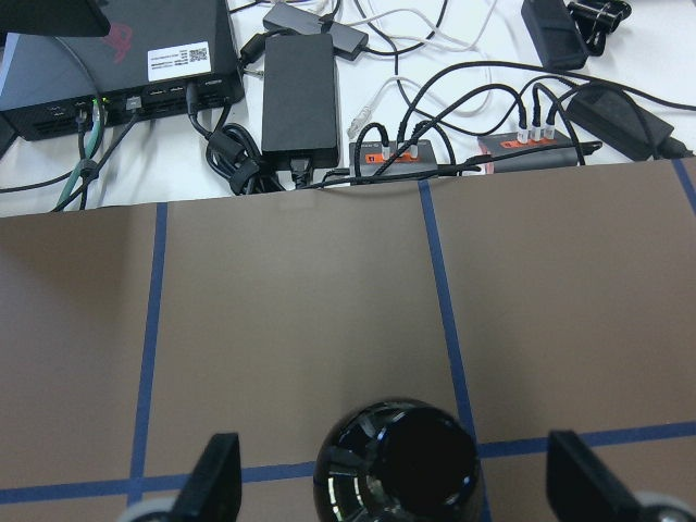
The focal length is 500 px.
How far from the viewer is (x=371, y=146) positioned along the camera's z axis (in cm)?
54.8

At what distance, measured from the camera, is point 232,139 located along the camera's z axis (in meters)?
0.547

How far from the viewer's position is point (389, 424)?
12.8 centimetres

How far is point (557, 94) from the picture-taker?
59.5 cm

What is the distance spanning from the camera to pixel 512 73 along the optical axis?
2.033 feet

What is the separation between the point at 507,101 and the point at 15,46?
1.909 feet

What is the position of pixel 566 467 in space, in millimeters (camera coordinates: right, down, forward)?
(56, 55, 132)

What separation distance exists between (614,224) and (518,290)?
11.4 centimetres

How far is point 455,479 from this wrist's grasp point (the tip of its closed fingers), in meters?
0.041

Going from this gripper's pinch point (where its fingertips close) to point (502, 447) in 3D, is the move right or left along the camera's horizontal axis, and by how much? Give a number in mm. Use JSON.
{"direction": "right", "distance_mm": 97}

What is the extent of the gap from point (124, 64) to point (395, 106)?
0.313 metres

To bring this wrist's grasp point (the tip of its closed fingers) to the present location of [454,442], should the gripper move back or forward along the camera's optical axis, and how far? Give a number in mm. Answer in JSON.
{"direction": "back", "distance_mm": 35}

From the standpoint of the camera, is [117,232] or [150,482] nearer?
[150,482]

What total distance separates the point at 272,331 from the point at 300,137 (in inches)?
9.43

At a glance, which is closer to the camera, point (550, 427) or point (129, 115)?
point (550, 427)

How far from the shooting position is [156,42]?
58.1 cm

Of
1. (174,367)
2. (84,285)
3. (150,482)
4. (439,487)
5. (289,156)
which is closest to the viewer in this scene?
(439,487)

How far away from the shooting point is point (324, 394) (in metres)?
0.384

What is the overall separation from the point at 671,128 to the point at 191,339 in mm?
543

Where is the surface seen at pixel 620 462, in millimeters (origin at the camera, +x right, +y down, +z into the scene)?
(191, 145, 357)

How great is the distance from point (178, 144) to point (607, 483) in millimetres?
573

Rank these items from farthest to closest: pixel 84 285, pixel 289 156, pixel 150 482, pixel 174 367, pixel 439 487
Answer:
pixel 289 156 → pixel 84 285 → pixel 174 367 → pixel 150 482 → pixel 439 487

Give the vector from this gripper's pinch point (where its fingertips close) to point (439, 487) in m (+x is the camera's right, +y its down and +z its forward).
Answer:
(0.009, -0.004, -0.039)

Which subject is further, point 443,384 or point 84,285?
point 84,285

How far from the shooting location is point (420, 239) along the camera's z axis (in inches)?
17.42

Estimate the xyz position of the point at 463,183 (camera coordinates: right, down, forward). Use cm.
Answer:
(10.3, -7.1, 46.8)

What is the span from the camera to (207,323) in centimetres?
41.1
